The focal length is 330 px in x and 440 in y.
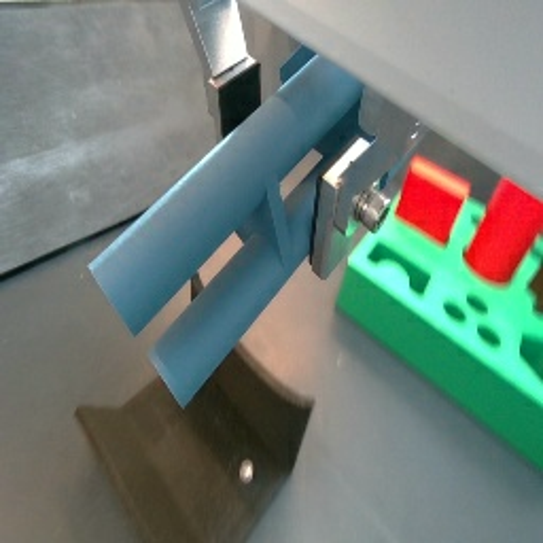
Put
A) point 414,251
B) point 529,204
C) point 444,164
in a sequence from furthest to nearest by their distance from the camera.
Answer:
point 444,164 > point 414,251 > point 529,204

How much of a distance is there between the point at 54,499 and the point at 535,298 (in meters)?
0.459

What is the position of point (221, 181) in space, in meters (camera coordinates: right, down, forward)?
(-0.013, -0.021, 0.101)

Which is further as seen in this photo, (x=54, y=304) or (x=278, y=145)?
(x=54, y=304)

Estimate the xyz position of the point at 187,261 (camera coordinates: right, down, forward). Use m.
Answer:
(-0.023, -0.002, 0.099)

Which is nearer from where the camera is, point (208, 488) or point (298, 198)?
point (298, 198)

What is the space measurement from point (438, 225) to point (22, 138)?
0.459m

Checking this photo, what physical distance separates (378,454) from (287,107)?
244mm

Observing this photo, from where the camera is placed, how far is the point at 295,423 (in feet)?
0.726

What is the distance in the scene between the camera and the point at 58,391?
0.879 feet

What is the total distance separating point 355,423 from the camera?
0.952 feet

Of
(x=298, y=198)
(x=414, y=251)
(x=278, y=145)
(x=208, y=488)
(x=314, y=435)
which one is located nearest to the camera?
(x=278, y=145)

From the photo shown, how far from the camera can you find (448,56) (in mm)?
61

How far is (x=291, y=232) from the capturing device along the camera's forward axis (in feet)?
0.426

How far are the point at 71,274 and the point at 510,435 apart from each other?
0.438 meters

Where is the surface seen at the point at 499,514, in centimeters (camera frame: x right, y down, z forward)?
(18.6, 14.5, 26.1)

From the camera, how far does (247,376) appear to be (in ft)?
0.808

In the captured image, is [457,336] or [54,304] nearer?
[457,336]

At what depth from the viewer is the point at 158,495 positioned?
0.218 m

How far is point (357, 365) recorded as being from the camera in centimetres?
32.7

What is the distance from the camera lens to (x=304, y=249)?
0.134m

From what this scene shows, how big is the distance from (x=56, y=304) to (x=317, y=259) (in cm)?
29.1

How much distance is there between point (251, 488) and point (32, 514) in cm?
14.5
